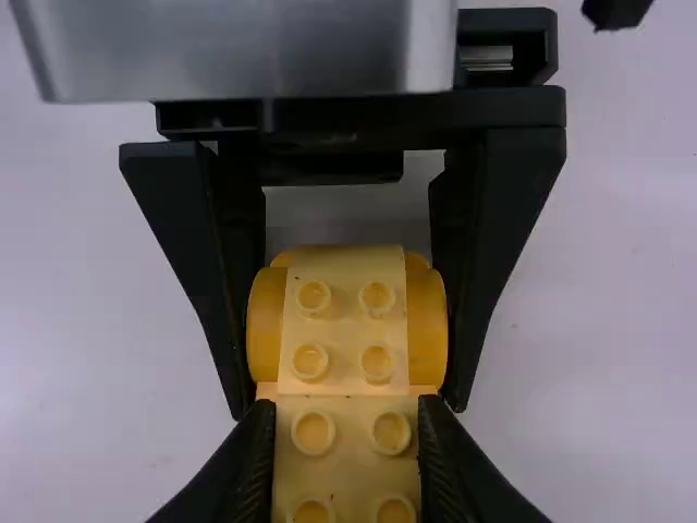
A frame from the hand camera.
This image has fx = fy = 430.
In this photo, of the yellow block at <353, 466> and point <265, 183>, the more distant one is point <265, 183>.
The z-distance from the camera to point <526, 396> is 13.6 cm.
Checking point <490, 451> against point <185, 269>, the one with less depth is point <185, 269>.
The scene depth at point <613, 35> is 20.3 cm.
Along the camera's viewing axis, point <643, 258> is 15.5 cm out.
